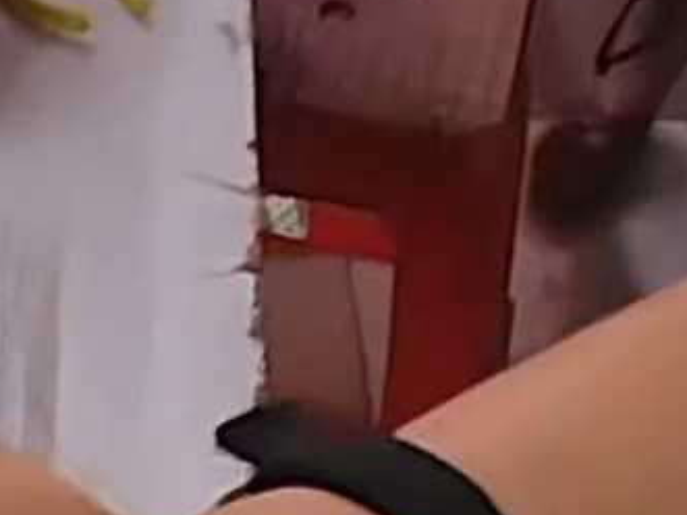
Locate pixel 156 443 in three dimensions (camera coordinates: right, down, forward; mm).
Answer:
(-58, 58, 509)

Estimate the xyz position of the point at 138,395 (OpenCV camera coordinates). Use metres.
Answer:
(-0.066, 0.044, 0.518)

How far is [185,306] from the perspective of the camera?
0.538 meters

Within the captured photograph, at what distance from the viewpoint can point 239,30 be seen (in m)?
0.659

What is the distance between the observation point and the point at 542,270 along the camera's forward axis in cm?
180.7

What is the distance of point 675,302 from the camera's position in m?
0.392

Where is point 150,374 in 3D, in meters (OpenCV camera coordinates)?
(-0.062, 0.038, 0.523)

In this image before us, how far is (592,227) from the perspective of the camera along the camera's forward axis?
1831 mm

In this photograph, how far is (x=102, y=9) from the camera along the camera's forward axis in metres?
0.651

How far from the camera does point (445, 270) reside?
1.488 m

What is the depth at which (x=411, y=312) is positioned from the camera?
1.528m

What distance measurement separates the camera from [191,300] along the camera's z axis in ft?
1.770
